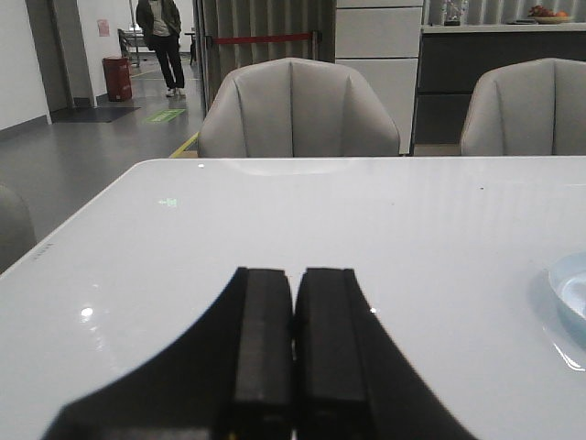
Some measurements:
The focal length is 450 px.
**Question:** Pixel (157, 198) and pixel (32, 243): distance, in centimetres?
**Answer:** 20.9 centimetres

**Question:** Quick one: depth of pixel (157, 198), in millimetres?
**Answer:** 718 millimetres

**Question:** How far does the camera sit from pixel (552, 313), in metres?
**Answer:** 0.422 metres

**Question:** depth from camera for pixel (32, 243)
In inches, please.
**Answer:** 28.2 inches

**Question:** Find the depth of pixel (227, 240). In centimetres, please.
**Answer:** 57.2 centimetres

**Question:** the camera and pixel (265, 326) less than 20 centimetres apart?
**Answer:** Yep

